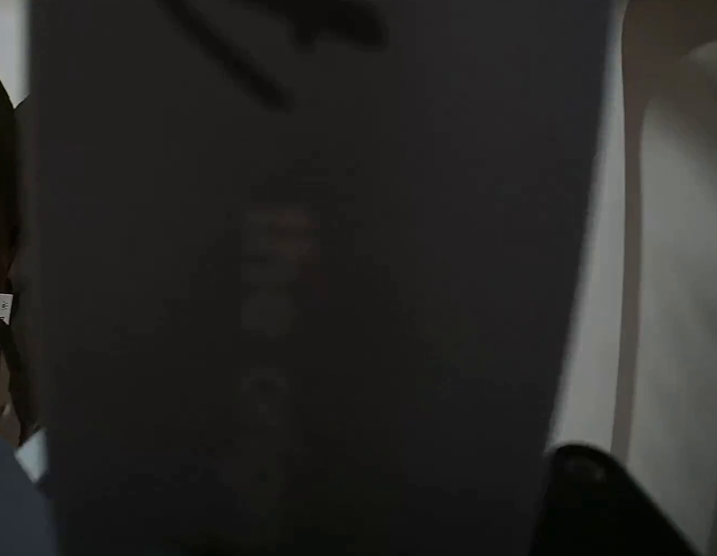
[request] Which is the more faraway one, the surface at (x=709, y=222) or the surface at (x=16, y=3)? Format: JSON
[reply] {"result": "surface at (x=709, y=222)"}
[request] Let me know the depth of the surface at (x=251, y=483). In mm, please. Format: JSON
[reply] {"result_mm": 57}
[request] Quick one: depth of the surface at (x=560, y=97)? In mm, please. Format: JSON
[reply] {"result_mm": 57}
